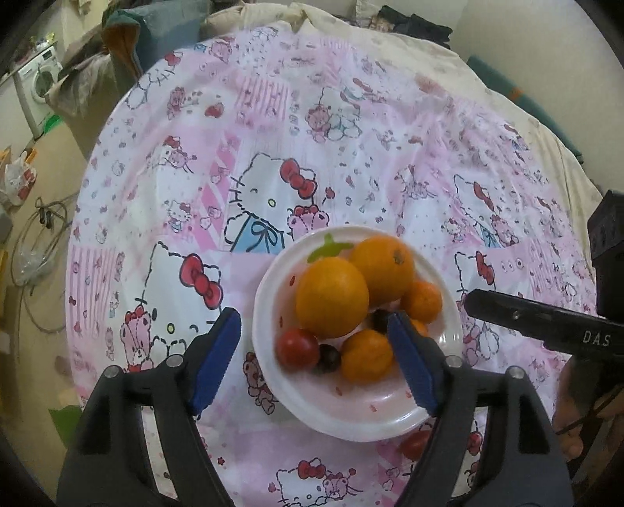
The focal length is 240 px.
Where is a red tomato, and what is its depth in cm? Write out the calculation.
Pixel: (297, 351)
Endpoints: (275, 351), (319, 347)
Span in the image = sqrt((319 - 275)^2 + (351 - 347)^2) = 44 px
Real span ≈ 3.1 cm
Depth = focal length * real span / span in the image = 240 * 3.1 / 44 = 16.9 cm
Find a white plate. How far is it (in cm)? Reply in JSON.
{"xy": [380, 410], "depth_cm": 16.1}
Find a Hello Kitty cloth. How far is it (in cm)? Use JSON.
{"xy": [254, 139], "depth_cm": 28.1}
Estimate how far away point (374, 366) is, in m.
0.163
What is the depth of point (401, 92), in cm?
45.4
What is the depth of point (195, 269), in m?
0.177
